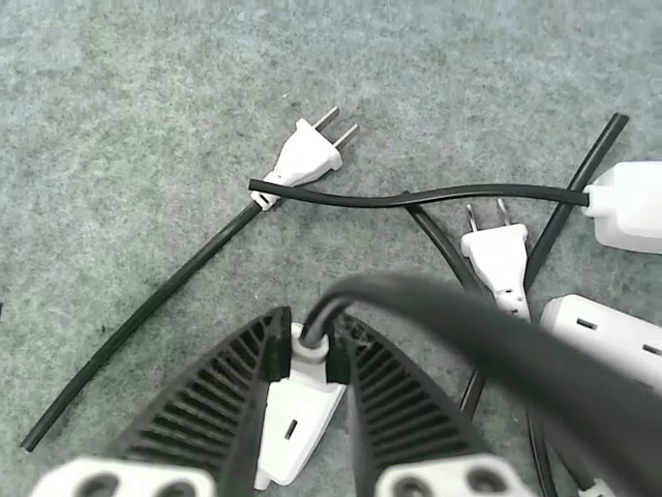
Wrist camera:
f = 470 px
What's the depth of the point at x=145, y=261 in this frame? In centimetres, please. approx. 19.9 centimetres
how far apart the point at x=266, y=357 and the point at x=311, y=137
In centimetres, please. approx. 11.0 centimetres
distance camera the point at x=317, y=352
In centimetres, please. approx. 12.4 centimetres
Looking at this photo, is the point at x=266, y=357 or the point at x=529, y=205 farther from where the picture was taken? the point at x=529, y=205
